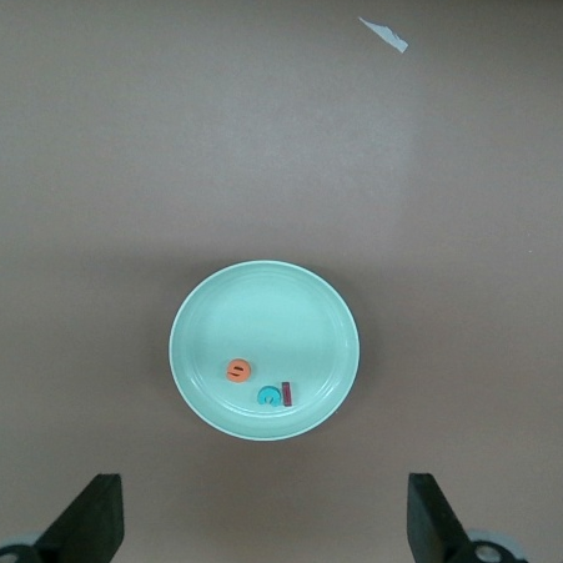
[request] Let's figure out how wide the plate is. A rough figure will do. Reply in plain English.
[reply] Approximately 0.20 m.
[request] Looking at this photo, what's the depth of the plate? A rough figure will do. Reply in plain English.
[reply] About 0.52 m.
